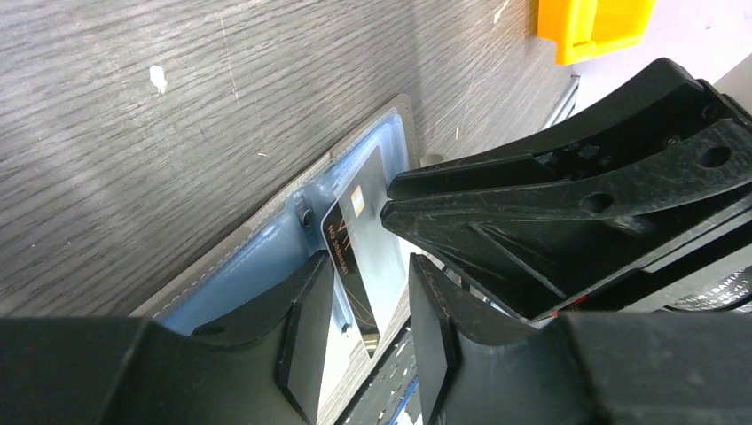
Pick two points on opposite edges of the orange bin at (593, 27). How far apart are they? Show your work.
True size ≈ 8.6 cm
Edge pixels: (537, 32), (644, 32)
Size in pixels = 644 − 537 = 107 px
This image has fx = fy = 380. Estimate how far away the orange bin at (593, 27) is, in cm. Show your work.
Distance from the camera = focal length × true size / size in pixels = 380 × 8.6 / 107 = 30.5 cm
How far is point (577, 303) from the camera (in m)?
0.161
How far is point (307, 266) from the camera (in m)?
0.126
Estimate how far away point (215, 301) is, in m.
0.115
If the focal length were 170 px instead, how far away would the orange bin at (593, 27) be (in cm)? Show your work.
Distance from the camera = focal length × true size / size in pixels = 170 × 8.6 / 107 = 13.7 cm
